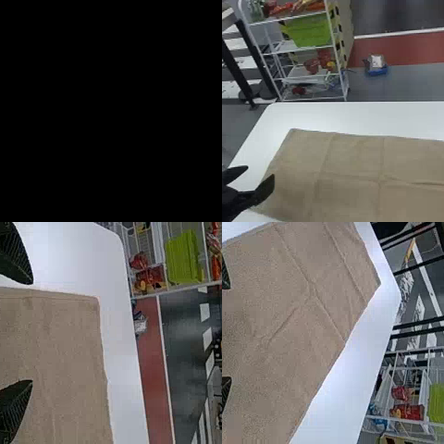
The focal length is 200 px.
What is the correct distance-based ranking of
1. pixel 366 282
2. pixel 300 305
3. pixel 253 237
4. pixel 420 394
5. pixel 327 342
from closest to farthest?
pixel 253 237 → pixel 300 305 → pixel 327 342 → pixel 366 282 → pixel 420 394

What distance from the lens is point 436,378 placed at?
213.4cm

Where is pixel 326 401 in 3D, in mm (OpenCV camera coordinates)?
(-17, 152, 444)

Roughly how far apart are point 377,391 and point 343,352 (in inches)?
66.36

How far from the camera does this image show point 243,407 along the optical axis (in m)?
0.294

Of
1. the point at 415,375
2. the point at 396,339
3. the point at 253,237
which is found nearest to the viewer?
the point at 253,237

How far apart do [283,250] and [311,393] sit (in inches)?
12.14

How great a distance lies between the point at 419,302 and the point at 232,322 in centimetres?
468.0

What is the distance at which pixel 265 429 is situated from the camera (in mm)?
316

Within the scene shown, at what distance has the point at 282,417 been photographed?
0.347 metres

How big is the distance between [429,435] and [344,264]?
71.71 inches

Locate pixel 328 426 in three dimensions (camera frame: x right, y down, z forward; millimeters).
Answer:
(-10, 204, 437)

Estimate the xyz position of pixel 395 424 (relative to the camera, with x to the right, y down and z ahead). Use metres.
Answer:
(0.485, 0.720, 1.655)

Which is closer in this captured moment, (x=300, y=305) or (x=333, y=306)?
(x=300, y=305)

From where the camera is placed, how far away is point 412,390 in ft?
8.168

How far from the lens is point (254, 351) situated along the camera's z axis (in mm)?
325

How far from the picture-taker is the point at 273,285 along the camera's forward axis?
0.380m

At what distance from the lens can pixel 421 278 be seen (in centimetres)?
498.8

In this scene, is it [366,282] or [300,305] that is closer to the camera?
[300,305]

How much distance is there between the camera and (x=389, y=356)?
2.412m

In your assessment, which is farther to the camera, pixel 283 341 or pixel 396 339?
pixel 396 339

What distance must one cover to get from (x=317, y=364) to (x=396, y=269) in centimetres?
347.8

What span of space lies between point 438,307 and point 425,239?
1.762 meters
